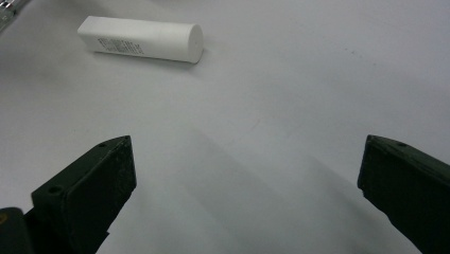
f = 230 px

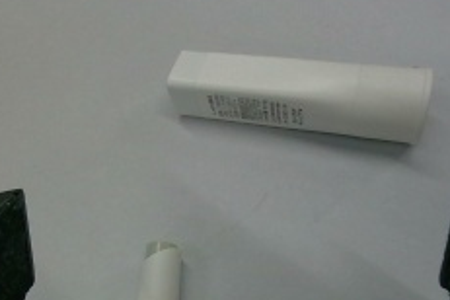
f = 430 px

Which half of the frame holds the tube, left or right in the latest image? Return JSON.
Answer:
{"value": "right"}
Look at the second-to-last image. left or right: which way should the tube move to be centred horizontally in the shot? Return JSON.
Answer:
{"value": "right"}
